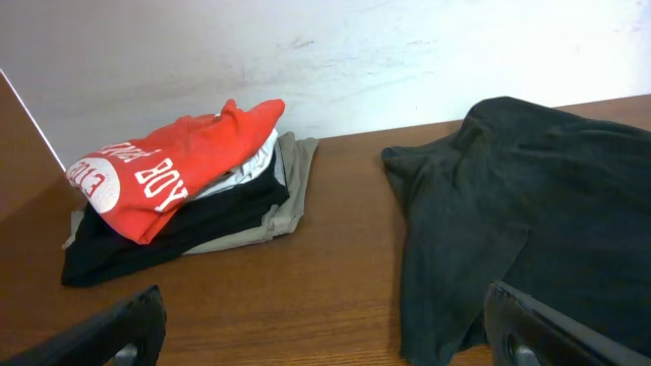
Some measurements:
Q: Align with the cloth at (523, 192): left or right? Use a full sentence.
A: The cloth at (523, 192) lies to the gripper's right.
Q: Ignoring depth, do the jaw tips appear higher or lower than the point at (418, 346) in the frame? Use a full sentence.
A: The jaw tips are higher in the frame.
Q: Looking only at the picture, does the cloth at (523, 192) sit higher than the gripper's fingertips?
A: Yes.
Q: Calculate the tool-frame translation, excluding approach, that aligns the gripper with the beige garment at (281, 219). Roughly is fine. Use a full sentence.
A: To line the gripper up with the beige garment at (281, 219) in its own frame, it should move 0.05 metres left and 0.13 metres down.
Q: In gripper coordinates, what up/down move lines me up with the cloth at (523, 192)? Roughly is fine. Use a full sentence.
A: In the end effector's frame, the vertical correction needed to align with the cloth at (523, 192) is 0.11 metres down.
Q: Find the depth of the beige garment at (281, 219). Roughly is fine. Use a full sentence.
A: The distance between the lens and the beige garment at (281, 219) is 0.37 metres.
